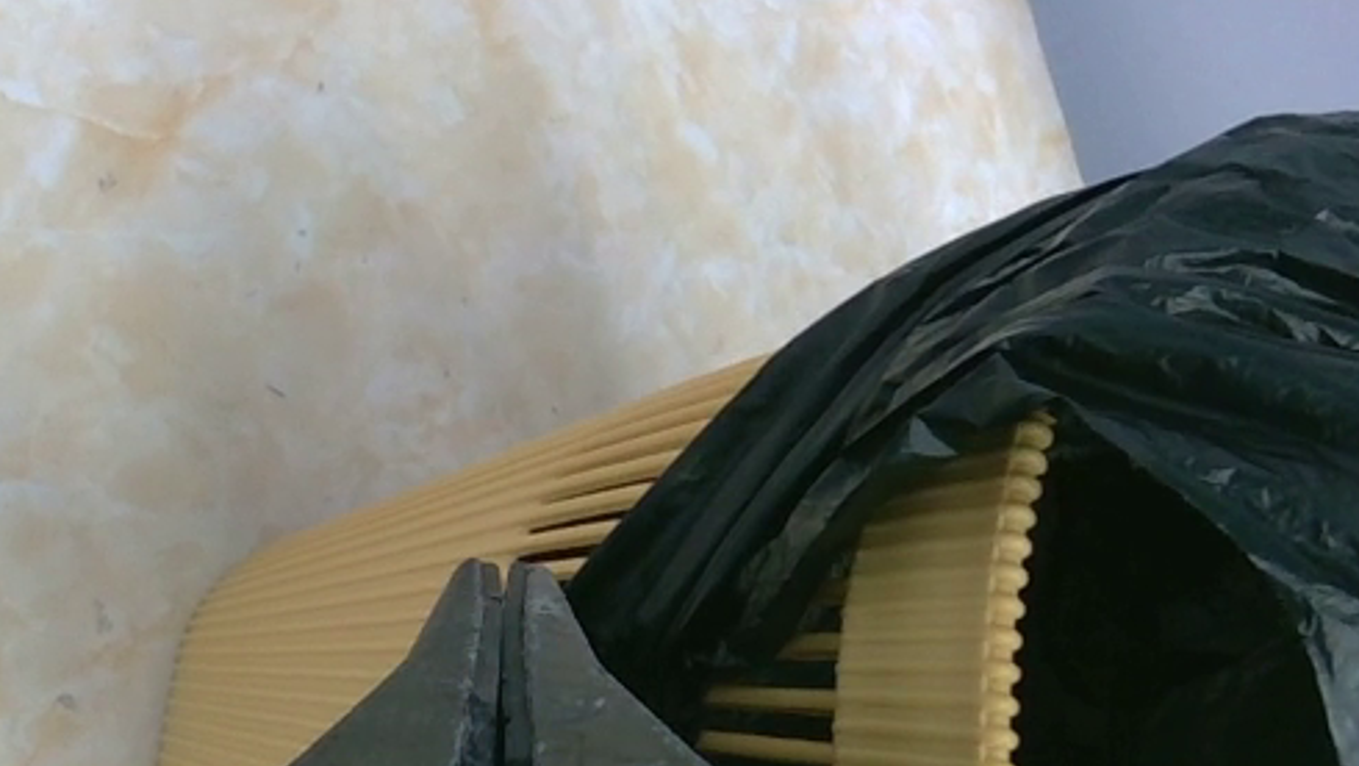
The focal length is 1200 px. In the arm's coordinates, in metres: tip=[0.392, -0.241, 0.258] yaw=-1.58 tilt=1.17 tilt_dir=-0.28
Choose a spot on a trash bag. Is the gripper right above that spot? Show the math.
Trash bag: at (1321, 323)
Where the gripper would land: (58, 662)
Offset right in the picture ≈ 0.044 m
Offset up in the picture ≈ 0.022 m
Picture right, in the arm's axes = (cos(yaw), sin(yaw)) = (cos(-1.58), sin(-1.58)) = (-0.009, -1.000)
Picture up, in the arm's axes = (-sin(yaw), cos(yaw)) = (1.000, -0.009)
Move = offset right × picture right + offset up × picture up = 0.044 × (-0.009, -1.000) + 0.022 × (1.000, -0.009) = (0.022, -0.044) m
New position = tip + move = (0.392, -0.241) + (0.022, -0.044) = (0.414, -0.285) m
Length of the move = √(0.022² + (-0.044)²) = 0.049 m
Lined up (within 0.02 m)? 0.049 ≥ 0.02, so no
